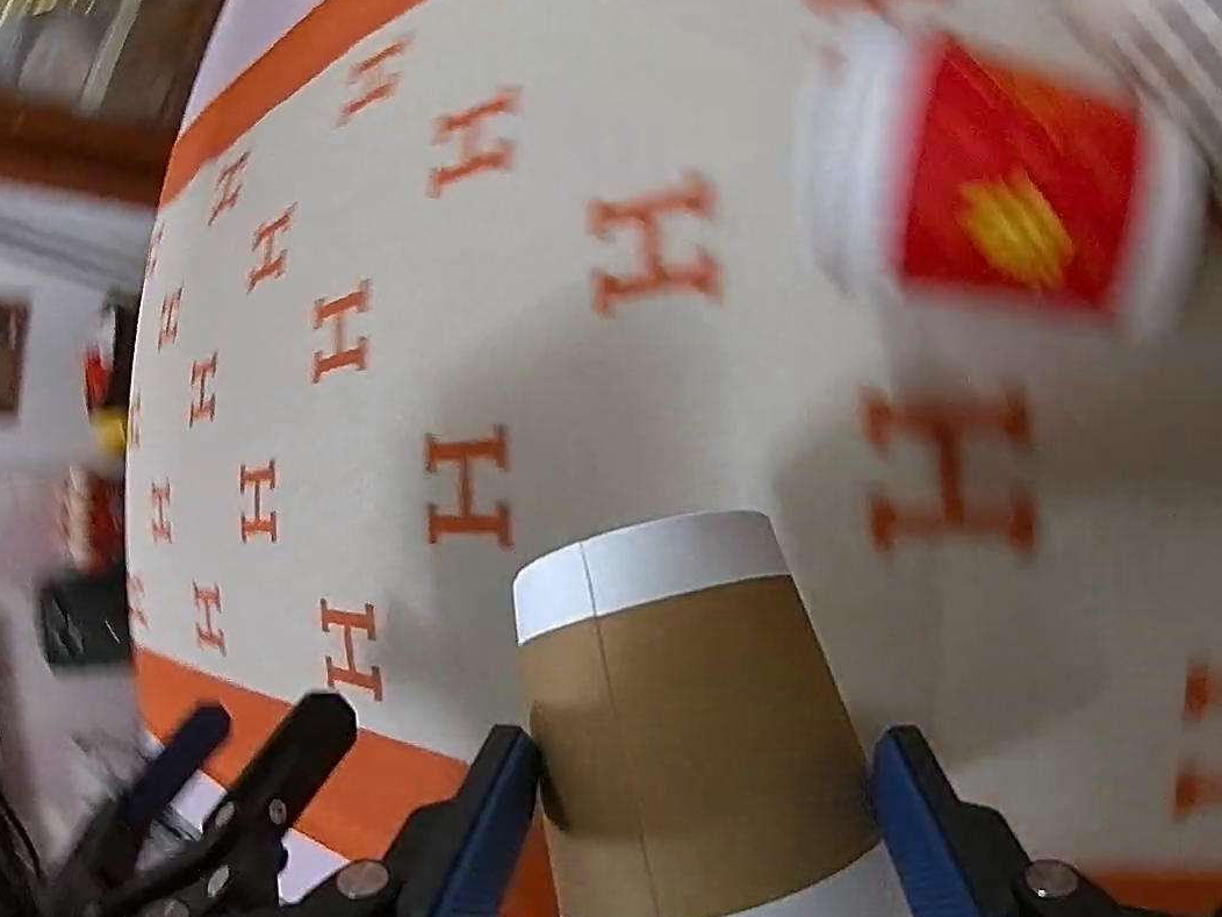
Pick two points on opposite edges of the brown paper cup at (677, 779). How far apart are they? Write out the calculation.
Real span ≈ 5.6 cm
Edges: (546, 811), (857, 737)
Span in pixels = √((857 − 546)² + (811 − 737)²) = 320 px
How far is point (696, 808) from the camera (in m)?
0.106
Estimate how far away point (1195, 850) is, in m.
0.148
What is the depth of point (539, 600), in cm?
12.1
